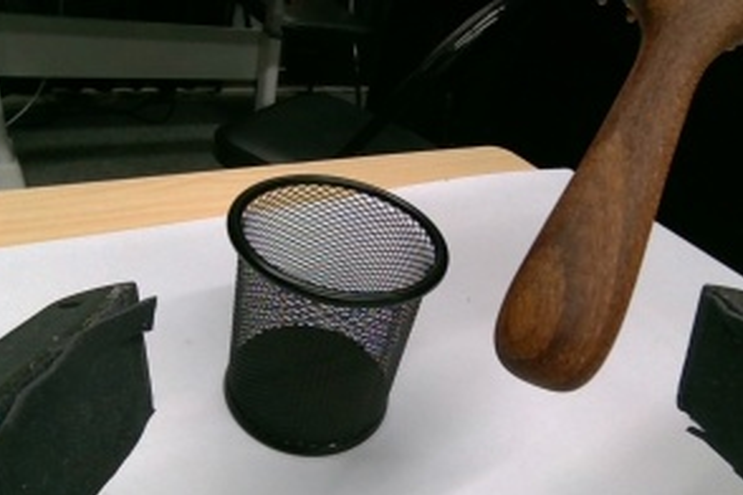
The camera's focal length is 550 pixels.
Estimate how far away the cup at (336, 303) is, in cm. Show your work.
Actual size: about 12.7 cm
Edge pixels: (334, 451), (338, 178)
Size in pixels = sqrt((338 - 334)^2 + (451 - 178)^2) = 273 px
Depth = focal length * actual size / size in pixels = 550 * 12.7 / 273 = 25.6 cm
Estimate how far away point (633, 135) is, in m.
0.14
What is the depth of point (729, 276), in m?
0.50
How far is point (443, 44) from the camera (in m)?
0.71
